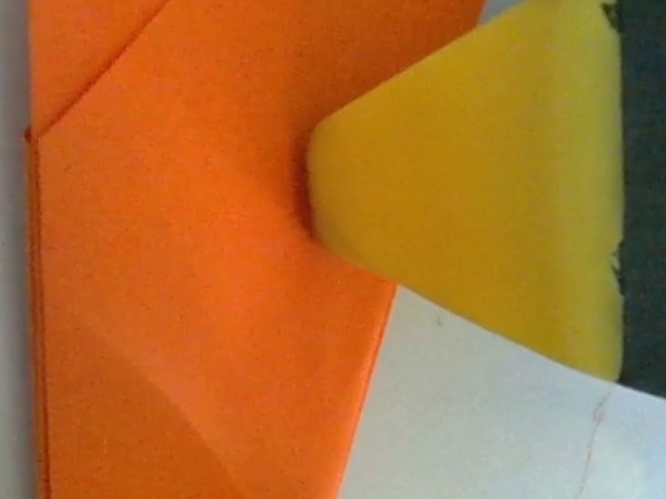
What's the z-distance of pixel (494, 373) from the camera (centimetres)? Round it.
12
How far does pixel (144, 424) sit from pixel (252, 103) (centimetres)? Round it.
4
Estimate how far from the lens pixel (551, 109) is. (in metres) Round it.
0.06
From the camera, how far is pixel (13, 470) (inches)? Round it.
3
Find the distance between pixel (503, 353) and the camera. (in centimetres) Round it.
12
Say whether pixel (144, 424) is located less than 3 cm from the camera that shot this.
No.
